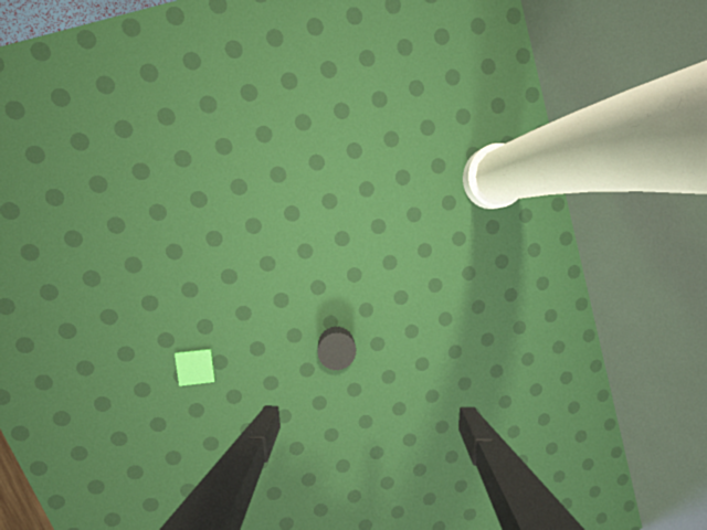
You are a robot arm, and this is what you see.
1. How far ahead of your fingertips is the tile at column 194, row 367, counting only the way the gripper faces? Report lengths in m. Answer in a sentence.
The along-axis distance from the fingertips to the tile at column 194, row 367 works out to 0.215 m.
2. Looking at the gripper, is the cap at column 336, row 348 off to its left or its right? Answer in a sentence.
Relative to my fingers, the cap at column 336, row 348 is on my left.
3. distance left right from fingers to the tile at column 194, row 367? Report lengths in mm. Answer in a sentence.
The off-center distance of the tile at column 194, row 367 from the gripper centerline is 240 mm left.
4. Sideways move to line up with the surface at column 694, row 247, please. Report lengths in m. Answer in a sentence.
The TCP must translate sideways to align with the surface at column 694, row 247, by 0.354 m right.
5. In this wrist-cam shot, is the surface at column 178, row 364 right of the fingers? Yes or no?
no
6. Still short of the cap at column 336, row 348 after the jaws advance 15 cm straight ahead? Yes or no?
yes
